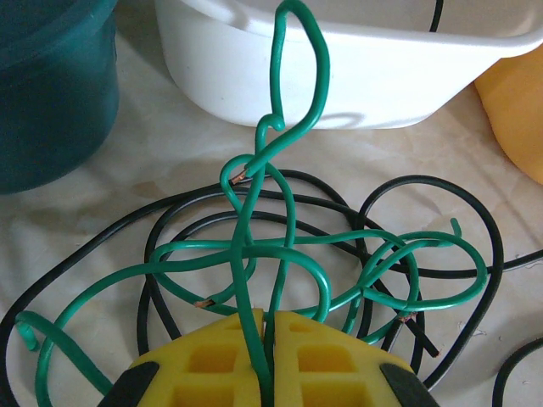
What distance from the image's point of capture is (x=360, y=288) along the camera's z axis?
12.3cm

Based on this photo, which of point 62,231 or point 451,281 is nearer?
point 62,231

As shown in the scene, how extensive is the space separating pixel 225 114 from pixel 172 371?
4.07 inches

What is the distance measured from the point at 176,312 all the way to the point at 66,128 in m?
0.069

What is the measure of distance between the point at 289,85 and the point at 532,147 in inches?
5.48

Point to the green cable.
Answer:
[325,72]

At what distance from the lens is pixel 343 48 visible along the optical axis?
100 mm

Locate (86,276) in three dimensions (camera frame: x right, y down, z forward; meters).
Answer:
(-0.062, 0.024, 0.114)

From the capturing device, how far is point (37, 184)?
0.114m

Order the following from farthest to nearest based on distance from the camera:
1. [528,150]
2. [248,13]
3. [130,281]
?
1. [528,150]
2. [130,281]
3. [248,13]

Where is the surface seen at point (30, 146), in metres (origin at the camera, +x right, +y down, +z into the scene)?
(-0.068, -0.017, 0.095)

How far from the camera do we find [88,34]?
0.078 metres

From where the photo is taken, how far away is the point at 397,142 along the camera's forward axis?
0.555 ft

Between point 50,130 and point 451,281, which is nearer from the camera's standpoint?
point 50,130

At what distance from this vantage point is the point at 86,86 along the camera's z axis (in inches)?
3.73

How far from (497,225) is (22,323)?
19.9cm

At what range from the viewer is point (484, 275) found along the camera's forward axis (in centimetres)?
12.7

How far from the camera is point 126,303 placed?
0.373 ft
